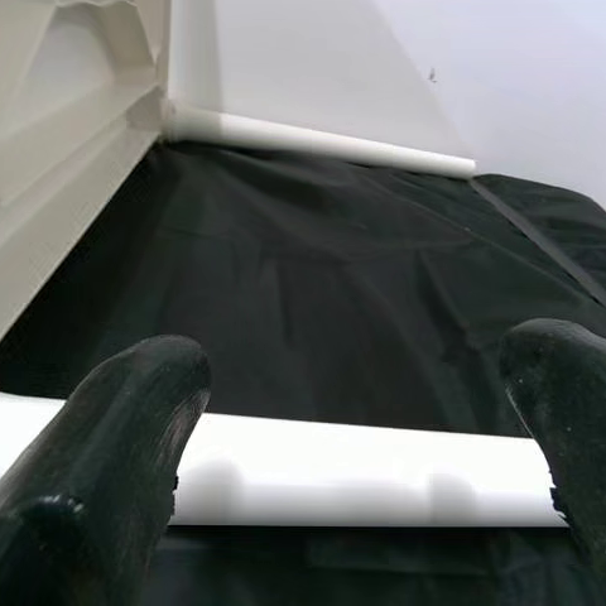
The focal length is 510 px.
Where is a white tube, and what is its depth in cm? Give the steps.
Position in the image: (187, 123)
Edges: (165, 119), (470, 177)
Apparent size = √((470 - 165)² + (177 - 119)²) = 310 px
True size ≈ 37.0 cm
Distance from the camera = focal length × true size / apparent size = 510 × 37.0 / 310 = 60.9 cm
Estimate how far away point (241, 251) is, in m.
0.338
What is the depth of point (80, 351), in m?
0.214
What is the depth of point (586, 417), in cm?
7.4
